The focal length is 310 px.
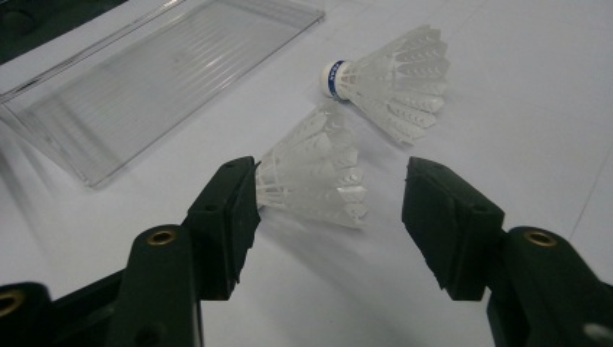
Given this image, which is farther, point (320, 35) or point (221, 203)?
point (320, 35)

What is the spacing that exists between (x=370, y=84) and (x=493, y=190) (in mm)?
87

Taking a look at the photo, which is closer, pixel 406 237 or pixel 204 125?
pixel 406 237

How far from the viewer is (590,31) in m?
0.231

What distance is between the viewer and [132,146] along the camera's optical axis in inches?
9.05

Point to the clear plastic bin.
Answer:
(145, 80)

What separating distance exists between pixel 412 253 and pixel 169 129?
19.0 cm

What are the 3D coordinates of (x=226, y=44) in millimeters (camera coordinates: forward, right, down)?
(297, -75, -124)

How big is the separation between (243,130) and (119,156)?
9.3cm

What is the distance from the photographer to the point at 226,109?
0.240 metres

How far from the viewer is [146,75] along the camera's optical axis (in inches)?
11.18

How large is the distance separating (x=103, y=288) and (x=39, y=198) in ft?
0.674

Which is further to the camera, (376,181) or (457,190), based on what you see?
(376,181)

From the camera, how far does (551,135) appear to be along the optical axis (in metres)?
0.180

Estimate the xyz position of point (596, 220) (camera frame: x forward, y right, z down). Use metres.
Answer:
(0.148, 0.138, 0.022)

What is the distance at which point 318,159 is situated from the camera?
0.431 feet

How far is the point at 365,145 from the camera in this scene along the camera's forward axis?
19.7 cm

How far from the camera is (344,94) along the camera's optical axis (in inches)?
8.28
